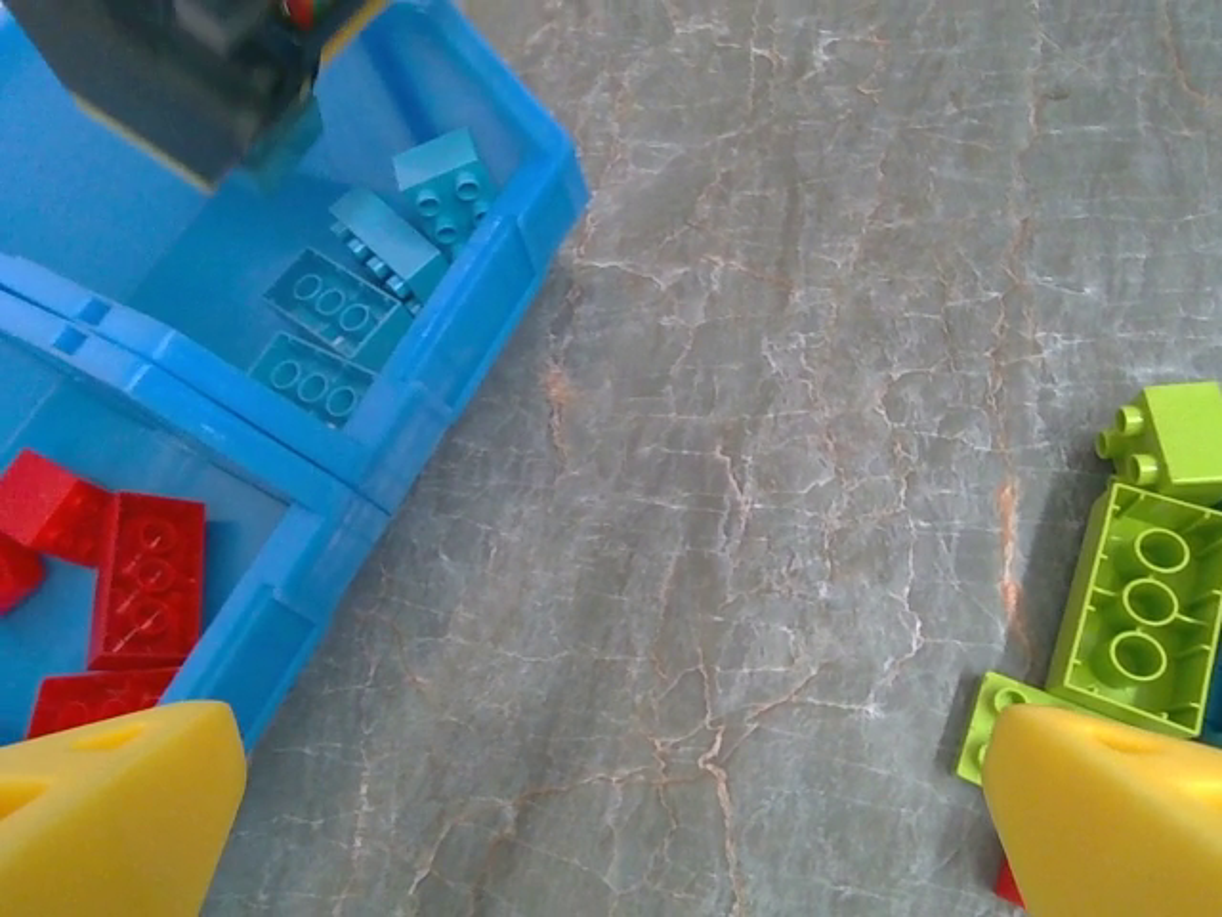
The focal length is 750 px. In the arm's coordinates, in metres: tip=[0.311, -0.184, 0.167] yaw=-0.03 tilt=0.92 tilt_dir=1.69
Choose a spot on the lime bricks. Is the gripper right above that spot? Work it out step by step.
Lime bricks: pixel (1146, 600)
Going straight down, the gripper lands at: (716, 790)
Offset right in the image: about 0.126 m
Offset up in the image: about 0.046 m
Image right, in the arm's axes = (cos(yaw), sin(yaw)) = (cos(-0.03), sin(-0.03)) = (1.000, -0.030)
Image up, in the arm's axes = (-sin(yaw), cos(yaw)) = (0.030, 1.000)
Move = offset right * image right + offset up * image up = 0.126 * (1.000, -0.030) + 0.046 * (0.030, 1.000) = (0.127, 0.042) m
New position = tip + move = (0.311, -0.184) + (0.127, 0.042) = (0.438, -0.142) m
Distance to move = sqrt(0.127^2 + 0.042^2) = 0.134 m
Lined up (within 0.02 m)? 0.134 >= 0.02, so no
